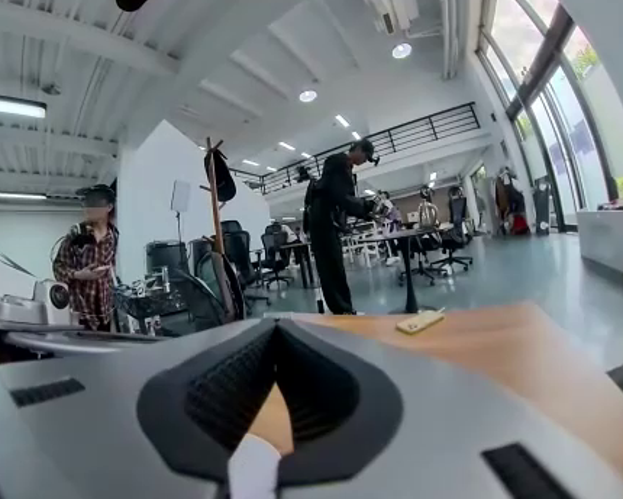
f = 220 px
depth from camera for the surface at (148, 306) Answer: 124.5 cm
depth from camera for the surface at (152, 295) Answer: 128.2 cm
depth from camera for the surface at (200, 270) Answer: 102.0 cm
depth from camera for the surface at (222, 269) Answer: 91.2 cm
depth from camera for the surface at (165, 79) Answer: 140.8 cm
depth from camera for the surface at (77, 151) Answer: 177.6 cm
